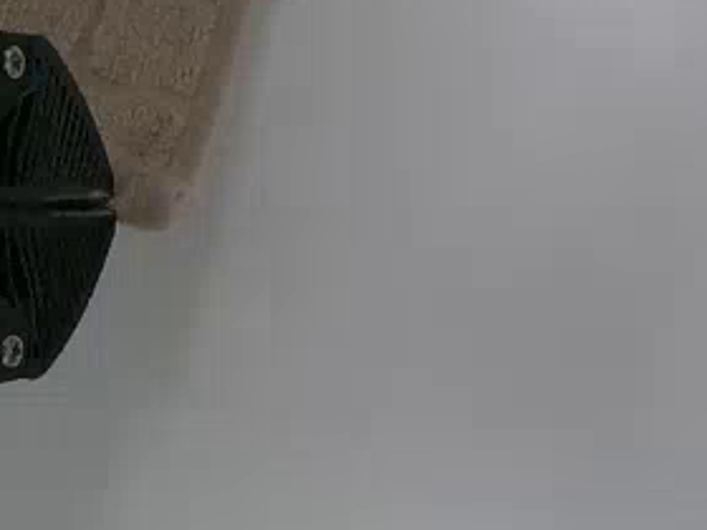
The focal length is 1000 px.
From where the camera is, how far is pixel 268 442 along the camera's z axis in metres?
0.26

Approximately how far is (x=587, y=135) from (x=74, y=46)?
15.6 centimetres

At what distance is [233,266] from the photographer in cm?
25.6

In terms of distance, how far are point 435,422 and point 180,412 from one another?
0.232 ft

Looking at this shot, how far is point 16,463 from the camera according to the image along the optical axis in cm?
23.1

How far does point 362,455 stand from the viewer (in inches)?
10.48

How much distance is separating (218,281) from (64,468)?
0.183 ft

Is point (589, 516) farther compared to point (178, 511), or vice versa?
point (589, 516)

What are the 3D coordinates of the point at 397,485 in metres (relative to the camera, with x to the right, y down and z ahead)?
(0.012, 0.059, 0.270)

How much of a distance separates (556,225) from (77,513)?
15.6cm

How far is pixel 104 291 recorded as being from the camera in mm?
242

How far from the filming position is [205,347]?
0.824ft

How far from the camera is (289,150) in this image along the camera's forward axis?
0.27 meters

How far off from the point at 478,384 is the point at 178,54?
0.12 metres

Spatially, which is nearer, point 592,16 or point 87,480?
point 87,480

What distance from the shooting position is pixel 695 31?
0.33 meters

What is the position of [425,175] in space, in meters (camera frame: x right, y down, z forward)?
(0.021, -0.026, 0.282)

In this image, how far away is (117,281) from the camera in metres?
0.24

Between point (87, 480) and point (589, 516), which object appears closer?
point (87, 480)

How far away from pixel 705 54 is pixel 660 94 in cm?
2.9

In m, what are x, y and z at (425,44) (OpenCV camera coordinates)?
(0.021, -0.065, 0.286)
